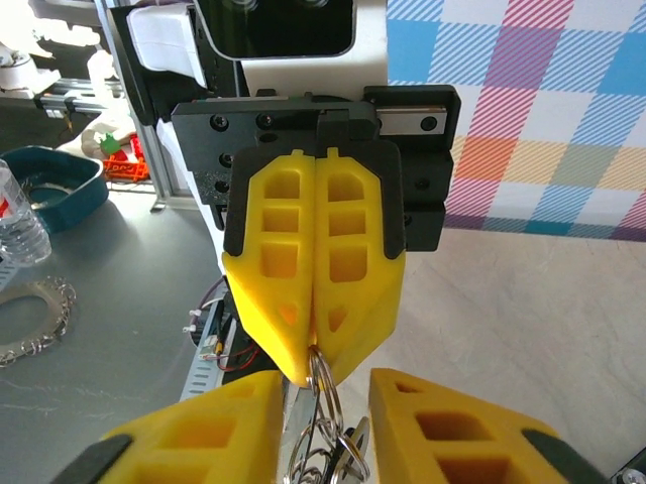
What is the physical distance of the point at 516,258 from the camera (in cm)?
70.2

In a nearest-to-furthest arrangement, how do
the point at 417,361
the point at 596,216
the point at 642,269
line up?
the point at 417,361 → the point at 642,269 → the point at 596,216

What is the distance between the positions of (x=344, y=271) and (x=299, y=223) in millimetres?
18

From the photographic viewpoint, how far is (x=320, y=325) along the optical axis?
100 millimetres

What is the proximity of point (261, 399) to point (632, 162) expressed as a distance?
85.5 cm

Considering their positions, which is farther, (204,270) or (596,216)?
(596,216)

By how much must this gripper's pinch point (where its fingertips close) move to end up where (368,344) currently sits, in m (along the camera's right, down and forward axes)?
(0.012, -0.008, 0.013)

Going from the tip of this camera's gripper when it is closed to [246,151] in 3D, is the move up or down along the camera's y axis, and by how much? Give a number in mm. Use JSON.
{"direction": "up", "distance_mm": 64}

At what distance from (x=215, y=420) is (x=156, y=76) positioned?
0.43m

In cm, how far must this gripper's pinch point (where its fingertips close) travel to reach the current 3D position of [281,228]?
4.7

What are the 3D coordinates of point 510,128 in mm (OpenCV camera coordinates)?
(324, -194, 665)

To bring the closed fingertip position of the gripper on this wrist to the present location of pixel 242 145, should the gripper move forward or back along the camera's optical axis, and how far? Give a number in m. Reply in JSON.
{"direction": "forward", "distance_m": 0.050}

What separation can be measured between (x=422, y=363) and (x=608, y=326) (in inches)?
12.09

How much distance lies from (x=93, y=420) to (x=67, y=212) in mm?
375

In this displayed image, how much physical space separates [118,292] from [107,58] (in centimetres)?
72.2

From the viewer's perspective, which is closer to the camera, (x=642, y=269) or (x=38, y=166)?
(x=642, y=269)

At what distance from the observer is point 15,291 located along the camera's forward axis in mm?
611

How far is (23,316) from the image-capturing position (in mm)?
582

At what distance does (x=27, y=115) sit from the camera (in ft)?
3.54

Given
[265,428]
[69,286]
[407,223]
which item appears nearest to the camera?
[265,428]

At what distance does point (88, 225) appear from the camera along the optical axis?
730mm

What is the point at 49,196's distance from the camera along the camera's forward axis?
78.3 centimetres

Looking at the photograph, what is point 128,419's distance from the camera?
0.48 m

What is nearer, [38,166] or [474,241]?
[474,241]

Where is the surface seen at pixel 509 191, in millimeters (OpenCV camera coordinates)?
(365, -100, 755)

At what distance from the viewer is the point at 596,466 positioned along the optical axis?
0.46m

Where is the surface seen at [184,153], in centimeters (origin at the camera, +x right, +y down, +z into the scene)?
(-4.9, -3.3, 14.6)
